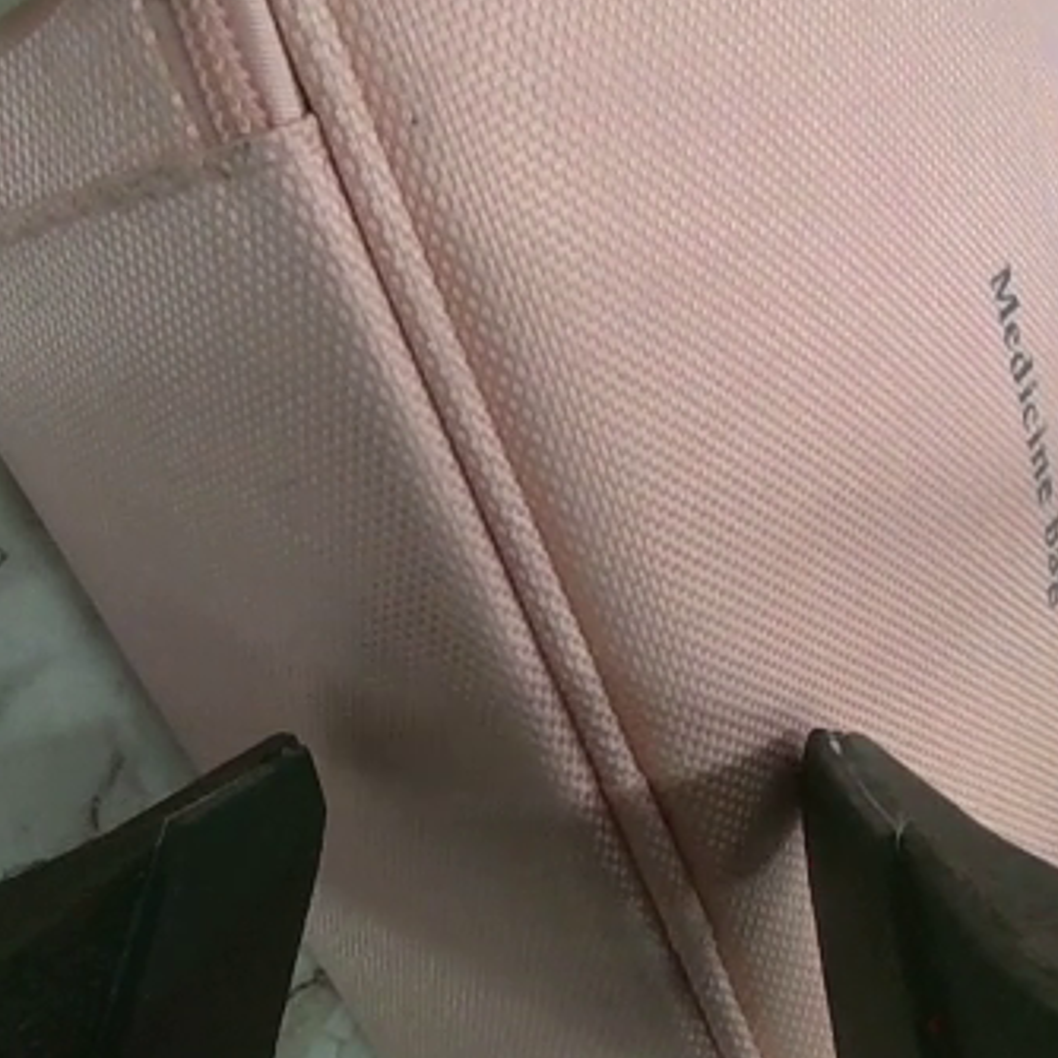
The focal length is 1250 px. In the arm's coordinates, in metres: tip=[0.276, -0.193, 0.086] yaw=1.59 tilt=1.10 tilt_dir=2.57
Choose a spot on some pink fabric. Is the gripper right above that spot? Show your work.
Pink fabric: at (495, 305)
Where the gripper would land: (556, 760)
Error right in the picture ≈ -0.029 m
Error up in the picture ≈ 0.047 m
Picture right, in the arm's axes = (cos(yaw), sin(yaw)) = (cos(1.59), sin(1.59)) = (-0.019, 1.000)
Picture up, in the arm's axes = (-sin(yaw), cos(yaw)) = (-1.000, -0.019)
Move = error right × picture right + error up × picture up = -0.029 × (-0.019, 1.000) + 0.047 × (-1.000, -0.019) = (-0.046, -0.030) m
Goal = tip + move = (0.276, -0.193) + (-0.046, -0.030) = (0.230, -0.223) m
Distance to move = √((-0.046)² + (-0.030)²) = 0.055 m
Lined up (within 0.02 m)? 0.055 ≥ 0.02, so no
